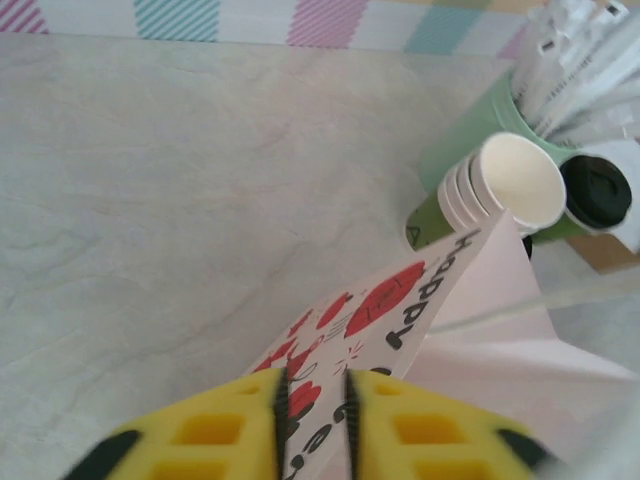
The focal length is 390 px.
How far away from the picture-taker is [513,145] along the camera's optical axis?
34.6 cm

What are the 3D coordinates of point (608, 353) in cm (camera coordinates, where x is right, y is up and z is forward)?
(37.6, -14.4, 49.7)

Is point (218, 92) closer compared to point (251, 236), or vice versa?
point (251, 236)

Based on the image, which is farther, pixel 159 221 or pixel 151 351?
pixel 159 221

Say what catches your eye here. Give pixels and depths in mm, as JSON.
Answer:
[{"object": "cream cups", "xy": [510, 185], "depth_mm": 364}, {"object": "black-lidded dark green paper cup", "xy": [596, 192], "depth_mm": 404}, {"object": "white flowered paper bag", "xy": [480, 330], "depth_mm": 154}]

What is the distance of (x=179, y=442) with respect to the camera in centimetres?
6.2

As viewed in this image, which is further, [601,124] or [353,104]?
[353,104]

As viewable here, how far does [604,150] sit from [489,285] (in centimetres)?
56.1

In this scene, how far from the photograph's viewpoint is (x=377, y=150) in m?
0.493

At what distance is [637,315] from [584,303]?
9.2 centimetres

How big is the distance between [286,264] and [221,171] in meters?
0.122

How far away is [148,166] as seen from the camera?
40.0 centimetres

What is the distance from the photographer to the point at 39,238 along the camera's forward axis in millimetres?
349

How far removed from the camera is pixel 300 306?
39.9 cm

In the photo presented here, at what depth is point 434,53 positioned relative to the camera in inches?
23.02

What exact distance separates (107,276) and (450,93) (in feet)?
1.656

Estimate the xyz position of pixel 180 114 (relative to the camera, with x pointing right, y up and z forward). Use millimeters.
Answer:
(-147, 139, 430)

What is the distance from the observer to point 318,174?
456 millimetres
